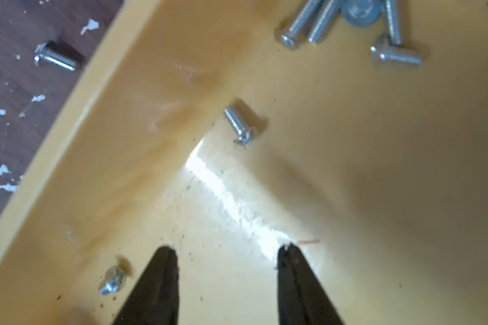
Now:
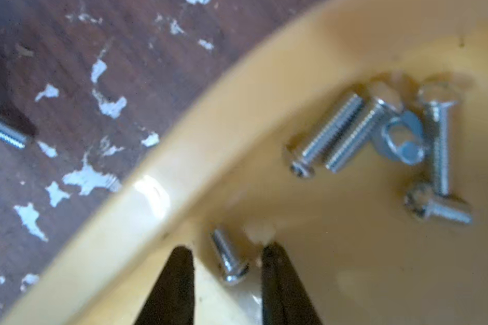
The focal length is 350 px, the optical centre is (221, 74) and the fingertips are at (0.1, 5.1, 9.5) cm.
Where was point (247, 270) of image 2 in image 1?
[254, 135]
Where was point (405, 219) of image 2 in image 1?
[373, 71]
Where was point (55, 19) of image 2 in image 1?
out of view
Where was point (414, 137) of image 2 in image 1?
[372, 4]
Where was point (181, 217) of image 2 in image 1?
[198, 99]
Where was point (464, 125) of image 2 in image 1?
out of view
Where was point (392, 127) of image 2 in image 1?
out of view
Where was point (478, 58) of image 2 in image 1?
out of view
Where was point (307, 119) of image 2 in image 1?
[291, 7]
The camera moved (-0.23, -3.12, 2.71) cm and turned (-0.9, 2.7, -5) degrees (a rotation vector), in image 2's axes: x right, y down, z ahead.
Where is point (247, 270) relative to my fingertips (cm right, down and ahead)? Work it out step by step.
Match in image 1: (254, 135)
Lens distortion: small
With the camera's turn undone = (254, 135) rotated by (0.9, -2.7, 5) degrees = (232, 131)
Parallax in y = 131 - 270 = -139 px
Pixels from centre = 131 - 74 = 57 px
Depth = (focal length * move down - pixels from centre * move ahead) / parallax = (350 * (-3.12) - 57 * 2.71) / (-139) = (-1092 - 154.47) / (-139) = -1246.47 / (-139) = 9.0 cm
Right of the camera ~ 0.7 cm
Down from the camera ~ 4.7 cm
Offset = (right, down, depth) - fingertips = (0.7, 4.7, 9.0) - (0.1, 5.1, 9.5) = (0.6, -0.4, -0.5) cm
Would the fingertips close on that exact spot? yes
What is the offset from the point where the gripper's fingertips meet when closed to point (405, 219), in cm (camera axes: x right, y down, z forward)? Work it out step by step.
Match in image 1: (373, 71)
Lens distortion: small
With the camera's turn undone = (373, 71) rotated by (0.9, -2.7, 5) degrees = (354, 78)
Parallax in y = 78 - 219 = -141 px
Pixels from centre = 78 - 74 = 4 px
Depth = (focal length * move down - pixels from centre * move ahead) / parallax = (350 * (-3.12) - 4 * 2.71) / (-141) = (-1092 - 10.84) / (-141) = -1102.84 / (-141) = 7.8 cm
Right of the camera ~ 4.1 cm
Down from the camera ~ 3.0 cm
Offset = (right, down, depth) - fingertips = (4.1, 3.0, 7.8) - (0.1, 5.1, 9.5) = (4.0, -2.1, -1.7) cm
Would the fingertips close on that exact spot? no
